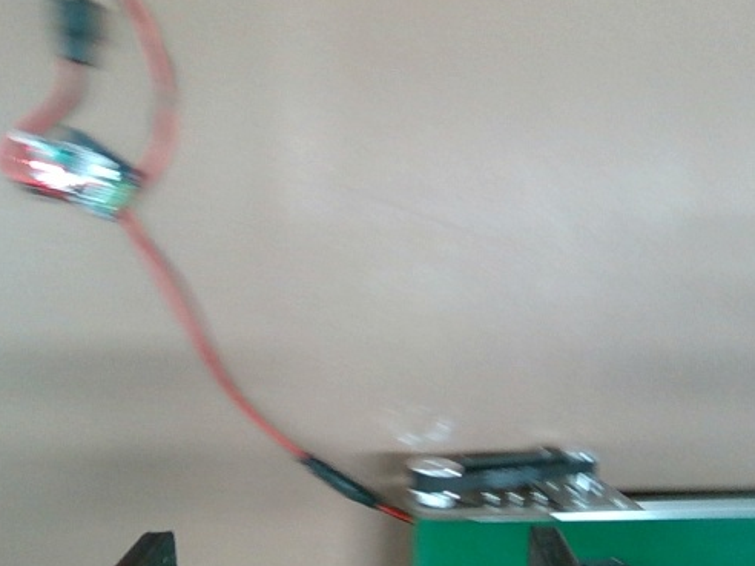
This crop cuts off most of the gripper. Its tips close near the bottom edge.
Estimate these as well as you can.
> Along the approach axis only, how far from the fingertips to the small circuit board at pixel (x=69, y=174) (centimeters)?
about 19.5 cm
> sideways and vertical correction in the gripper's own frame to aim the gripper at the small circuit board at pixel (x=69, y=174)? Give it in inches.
left: 7.1 in, up: 5.1 in
